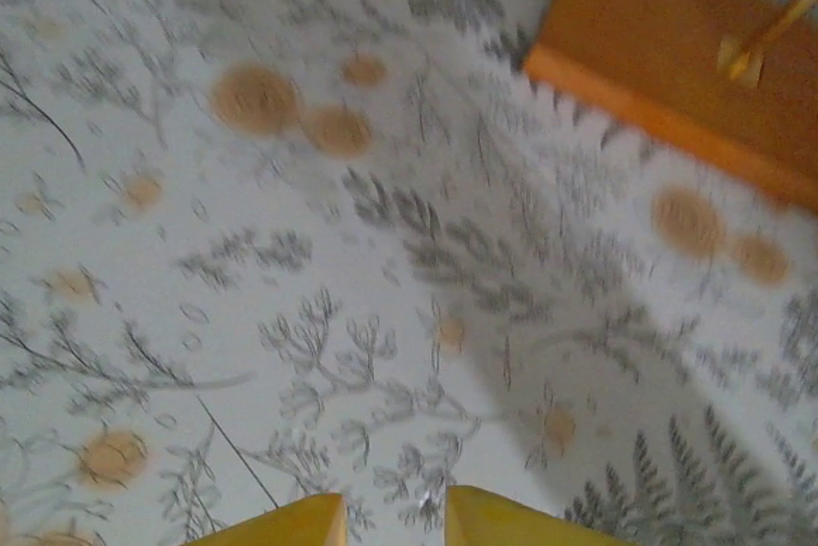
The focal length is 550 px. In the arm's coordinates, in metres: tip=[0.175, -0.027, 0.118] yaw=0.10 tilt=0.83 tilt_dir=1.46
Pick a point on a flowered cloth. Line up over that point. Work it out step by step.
Flowered cloth: pixel (353, 258)
Where the gripper would land: (328, 520)
Gap right in the image ≈ 0.007 m
Gap up in the image ≈ 0.103 m
Image right, in the arm's axes = (cos(yaw), sin(yaw)) = (cos(0.10), sin(0.10)) = (0.995, 0.100)
Image up, in the arm's axes = (-sin(yaw), cos(yaw)) = (-0.100, 0.995)
Move = gap right × image right + gap up × image up = 0.007 × (0.995, 0.100) + 0.103 × (-0.100, 0.995) = (-0.003, 0.103) m
New position = tip + move = (0.175, -0.027) + (-0.003, 0.103) = (0.172, 0.076) m
Length of the move = √((-0.003)² + 0.103²) = 0.103 m
Lined up before moving (within 0.02 m)? 0.103 ≥ 0.02, so no
